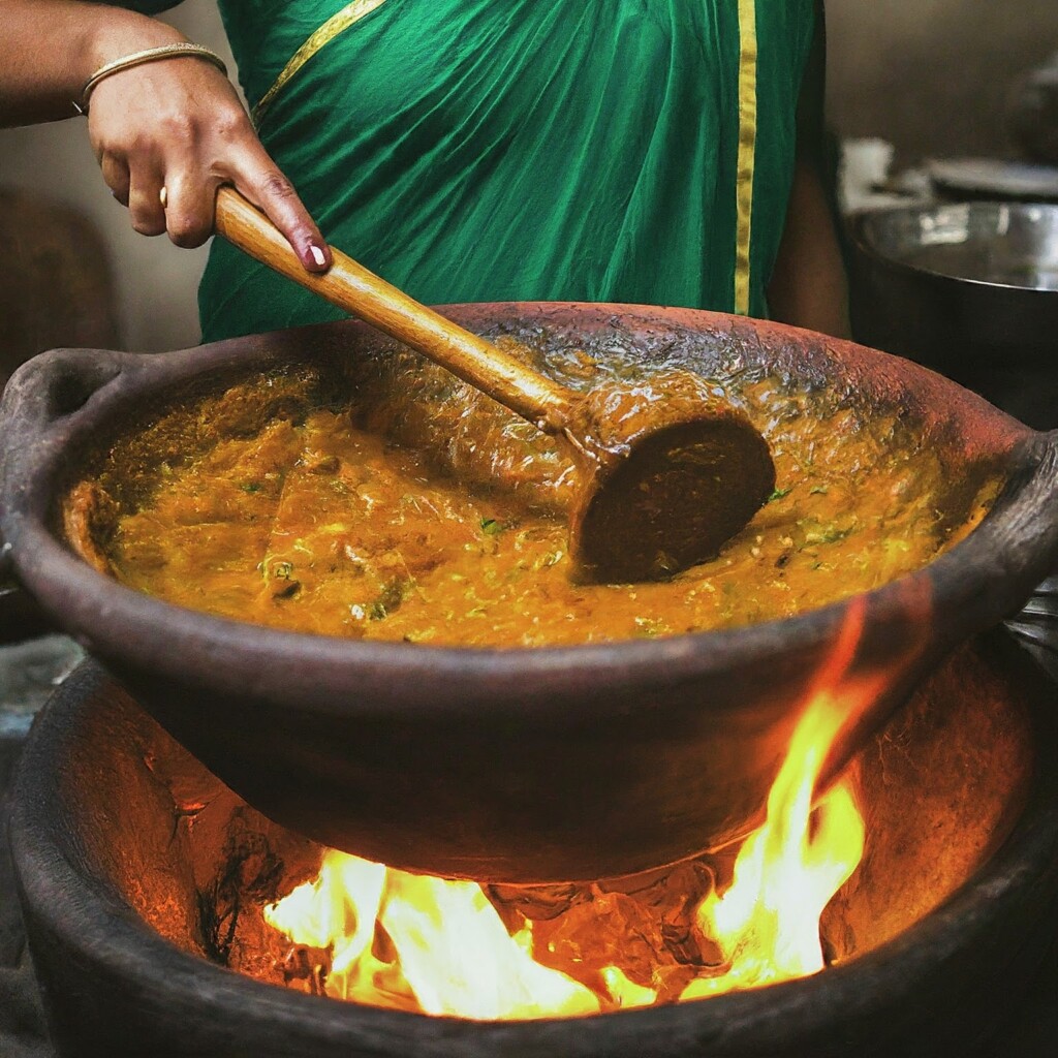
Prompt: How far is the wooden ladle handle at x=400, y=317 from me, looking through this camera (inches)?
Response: Roughly 31.5 in

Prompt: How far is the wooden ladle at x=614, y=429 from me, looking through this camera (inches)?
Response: Roughly 29.7 in

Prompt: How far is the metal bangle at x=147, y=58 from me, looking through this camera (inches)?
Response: Roughly 32.9 in

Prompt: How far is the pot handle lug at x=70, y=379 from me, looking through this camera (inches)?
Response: Roughly 30.5 in

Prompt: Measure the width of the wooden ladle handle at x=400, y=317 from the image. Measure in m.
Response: Roughly 0.019 m

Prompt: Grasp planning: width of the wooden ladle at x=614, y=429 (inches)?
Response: Roughly 3.0 in

